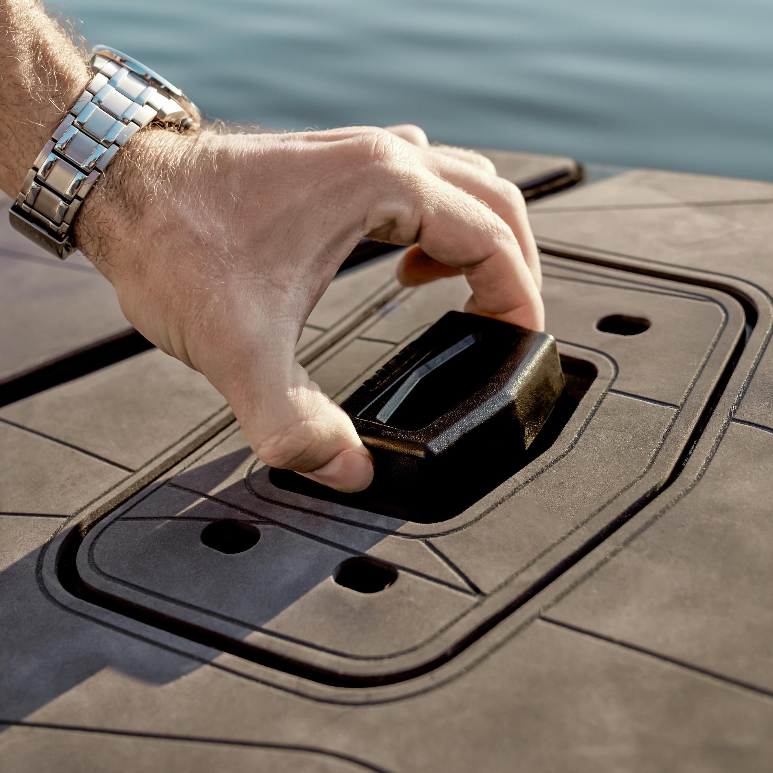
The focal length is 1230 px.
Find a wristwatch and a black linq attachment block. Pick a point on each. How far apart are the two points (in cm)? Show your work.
Wristwatch: at (93, 143), depth: about 37.9 cm
Black linq attachment block: at (449, 416), depth: about 35.9 cm
Offset in the image plane: about 13.8 cm
Depth offset = 37.9 - 35.9 = 2.0 cm
Distance = sqrt(offset in the image plane^2 + depth offset^2) = sqrt(13.8^2 + 2.0^2) = 13.9 cm
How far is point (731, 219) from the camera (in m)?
0.490
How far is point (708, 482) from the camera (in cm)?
34.7
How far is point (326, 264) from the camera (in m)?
0.371
